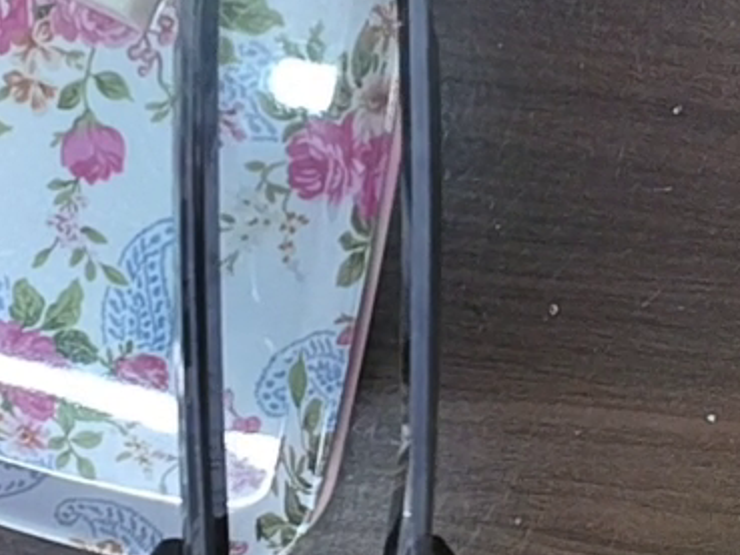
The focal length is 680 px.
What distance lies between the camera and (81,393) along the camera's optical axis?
0.154 m

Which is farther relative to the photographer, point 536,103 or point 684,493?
point 684,493

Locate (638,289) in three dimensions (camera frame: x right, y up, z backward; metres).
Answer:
(0.069, -0.004, -0.167)

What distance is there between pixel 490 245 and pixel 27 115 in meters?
0.114

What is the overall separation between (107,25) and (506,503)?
156mm

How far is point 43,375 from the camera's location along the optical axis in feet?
0.500

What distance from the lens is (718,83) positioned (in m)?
0.160

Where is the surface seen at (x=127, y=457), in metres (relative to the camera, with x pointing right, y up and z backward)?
(-0.059, -0.046, -0.158)

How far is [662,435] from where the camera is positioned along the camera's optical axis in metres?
0.175

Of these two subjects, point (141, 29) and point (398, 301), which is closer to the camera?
point (141, 29)

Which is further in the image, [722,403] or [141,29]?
[722,403]

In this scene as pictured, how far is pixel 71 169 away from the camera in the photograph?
0.472 ft

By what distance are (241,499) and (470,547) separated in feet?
0.209

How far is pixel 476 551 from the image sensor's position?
0.177 meters

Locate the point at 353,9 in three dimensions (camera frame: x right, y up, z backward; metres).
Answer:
(-0.003, 0.060, -0.144)

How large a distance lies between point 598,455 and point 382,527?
61mm

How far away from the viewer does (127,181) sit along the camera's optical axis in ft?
0.478

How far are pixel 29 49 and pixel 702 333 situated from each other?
186 mm

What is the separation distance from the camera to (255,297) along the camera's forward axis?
15.3cm

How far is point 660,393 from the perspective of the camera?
173 millimetres

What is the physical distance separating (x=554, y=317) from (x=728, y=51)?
0.281ft
